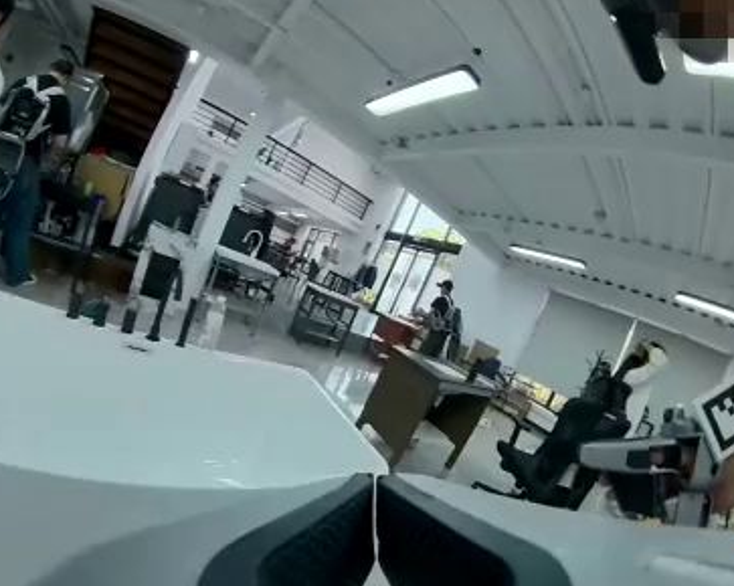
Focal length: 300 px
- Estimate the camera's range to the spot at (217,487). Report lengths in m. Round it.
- 0.52 m
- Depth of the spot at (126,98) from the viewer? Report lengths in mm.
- 3020 mm
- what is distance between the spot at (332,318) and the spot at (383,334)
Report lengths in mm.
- 860 mm
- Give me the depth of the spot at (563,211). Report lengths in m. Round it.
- 3.49 m
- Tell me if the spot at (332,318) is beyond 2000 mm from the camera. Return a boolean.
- True
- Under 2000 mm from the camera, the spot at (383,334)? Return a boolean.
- False
